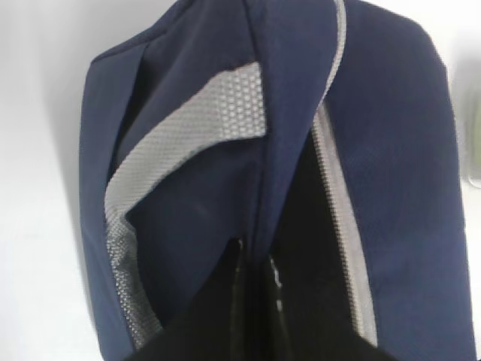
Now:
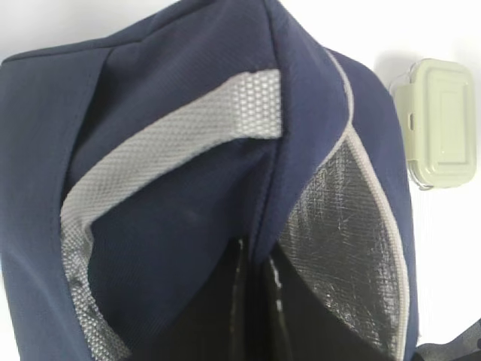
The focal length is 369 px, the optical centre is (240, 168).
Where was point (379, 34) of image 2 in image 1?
[469, 34]
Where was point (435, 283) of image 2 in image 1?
out of view
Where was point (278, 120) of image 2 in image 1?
moved
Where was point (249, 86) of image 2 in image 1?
moved
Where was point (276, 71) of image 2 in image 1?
moved
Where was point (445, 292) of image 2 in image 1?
out of view
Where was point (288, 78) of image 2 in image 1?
moved
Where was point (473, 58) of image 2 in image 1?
out of view
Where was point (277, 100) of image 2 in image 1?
moved
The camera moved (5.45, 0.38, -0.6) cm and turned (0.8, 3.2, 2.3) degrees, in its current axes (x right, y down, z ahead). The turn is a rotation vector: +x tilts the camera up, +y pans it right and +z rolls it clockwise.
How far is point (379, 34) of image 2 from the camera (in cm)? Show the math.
In image 1: (469, 34)
Lens distortion: small
With the camera's turn undone = (469, 34) rotated by (-0.8, -3.2, -2.3) degrees = (435, 36)
Shift in x = 435 - 379 = 56 px
Pixels from centre = 435 - 240 = 195 px
Depth = (focal length · move right - pixels from centre · move ahead) / shift = (369 · 5.45 - 195 · (-0.6)) / 56 = (2011.05 - (-117)) / 56 = 2128.05 / 56 = 38.0 cm
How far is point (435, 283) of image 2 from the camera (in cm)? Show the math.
In image 1: out of view, so can't triangulate
Depth by eye ≈ 44.0 cm
